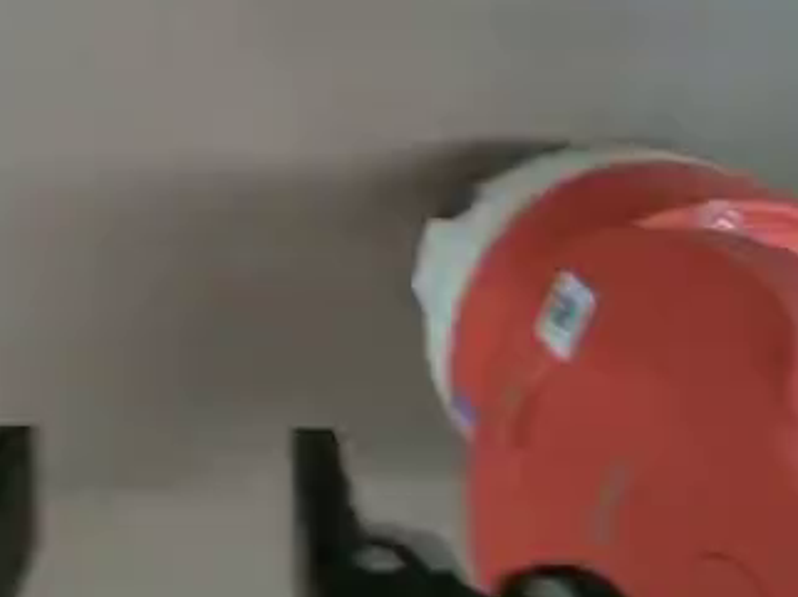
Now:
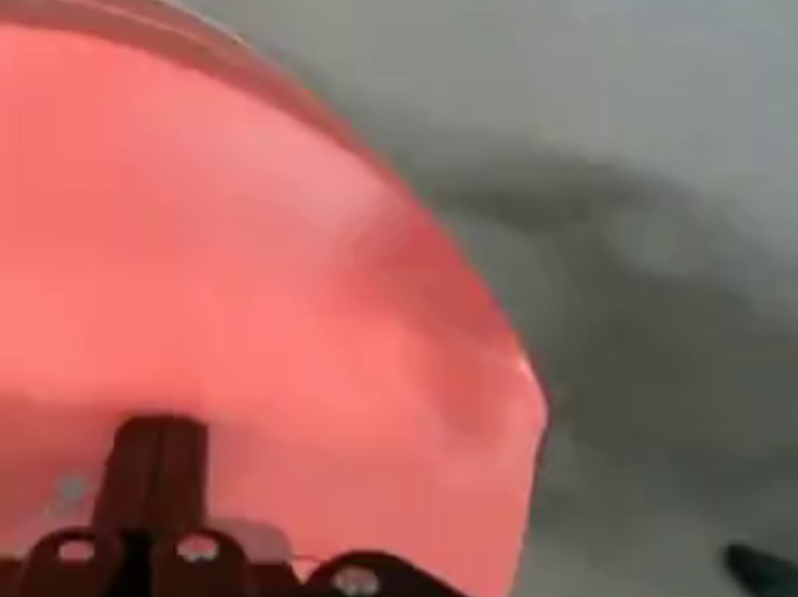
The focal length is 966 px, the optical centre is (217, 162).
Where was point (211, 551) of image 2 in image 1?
on the gripper
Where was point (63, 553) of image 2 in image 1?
on the gripper
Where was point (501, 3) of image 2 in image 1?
out of view
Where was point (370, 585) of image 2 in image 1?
on the gripper
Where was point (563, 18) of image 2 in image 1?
out of view
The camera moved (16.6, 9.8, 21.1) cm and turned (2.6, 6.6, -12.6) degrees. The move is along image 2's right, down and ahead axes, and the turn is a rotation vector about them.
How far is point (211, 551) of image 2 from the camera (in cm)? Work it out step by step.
Match in image 1: it moves with the camera, so can't triangulate
Depth by eye ≈ 10.9 cm
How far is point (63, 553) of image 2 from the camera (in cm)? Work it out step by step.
Match in image 1: it moves with the camera, so can't triangulate
Depth by eye ≈ 10.9 cm
